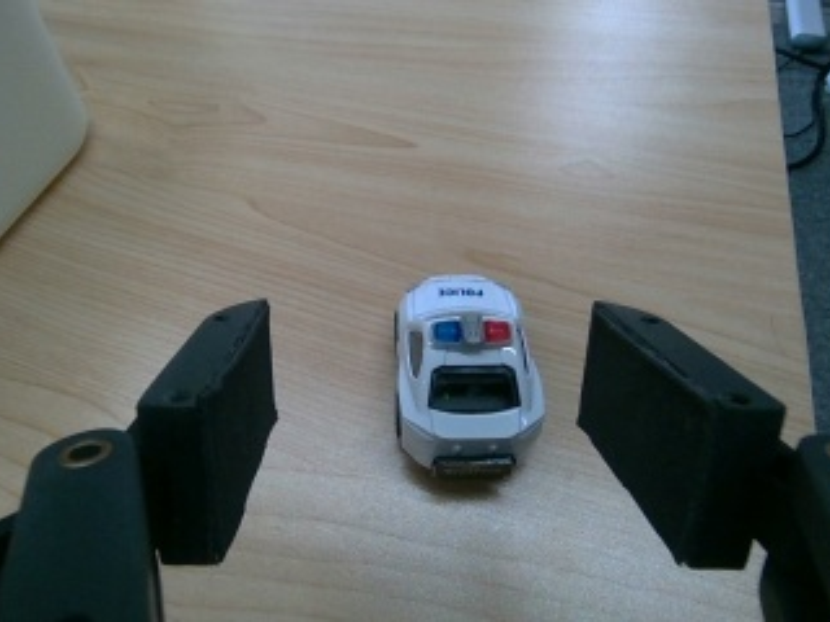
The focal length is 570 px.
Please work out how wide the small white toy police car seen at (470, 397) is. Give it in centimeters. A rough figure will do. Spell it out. four centimetres
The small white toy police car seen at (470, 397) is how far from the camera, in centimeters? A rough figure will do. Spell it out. fifteen centimetres
